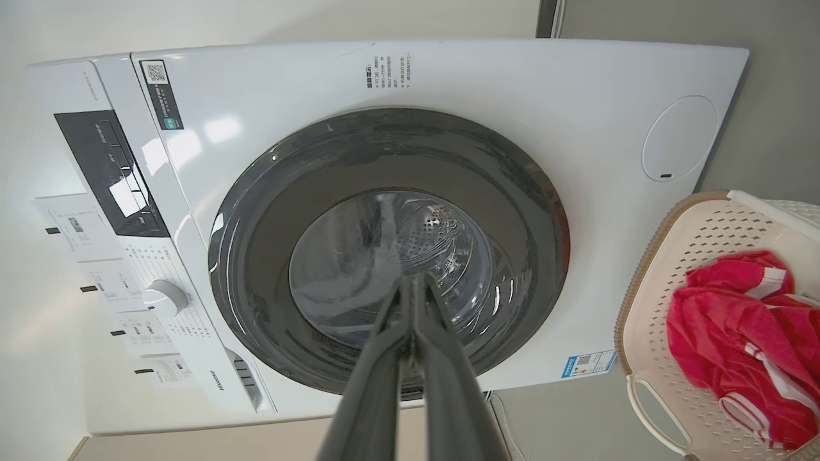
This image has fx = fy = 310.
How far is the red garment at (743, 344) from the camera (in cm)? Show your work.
Real size: about 22.0 cm
Opposite edges: (743, 253), (743, 426)
Size in the image = 426 - 253 = 173 px
Distance = focal length * real size / size in the image = 310 * 22.0 / 173 = 39.4 cm
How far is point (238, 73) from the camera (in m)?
0.326
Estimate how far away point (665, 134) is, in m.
0.429
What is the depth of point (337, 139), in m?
0.342
